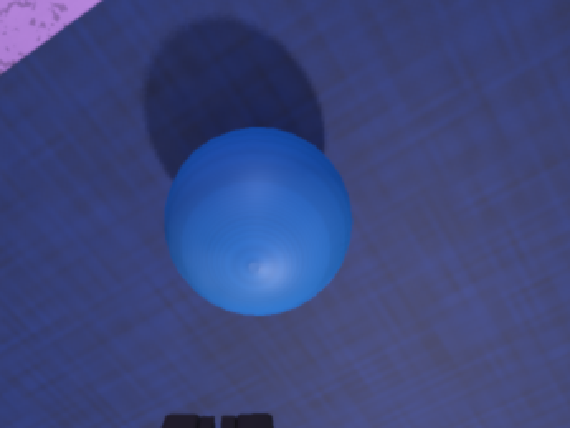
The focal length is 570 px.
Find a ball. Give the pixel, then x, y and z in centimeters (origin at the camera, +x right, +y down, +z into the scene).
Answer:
(258, 220), at (-0.7, 0.2, 14.5)

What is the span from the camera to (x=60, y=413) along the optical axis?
24.2 centimetres

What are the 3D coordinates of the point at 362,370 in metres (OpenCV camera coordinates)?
(0.032, 0.064, 0.233)

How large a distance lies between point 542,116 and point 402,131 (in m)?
0.046

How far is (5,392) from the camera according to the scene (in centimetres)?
23.7

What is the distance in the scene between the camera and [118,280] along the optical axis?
0.705ft

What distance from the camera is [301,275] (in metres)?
0.152

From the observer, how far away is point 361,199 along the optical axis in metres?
0.201

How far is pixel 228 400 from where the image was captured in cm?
23.9

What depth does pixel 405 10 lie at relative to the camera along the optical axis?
17.6 centimetres

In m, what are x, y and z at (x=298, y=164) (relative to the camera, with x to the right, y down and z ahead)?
(0.004, -0.013, 0.153)

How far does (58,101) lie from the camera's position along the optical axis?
187mm
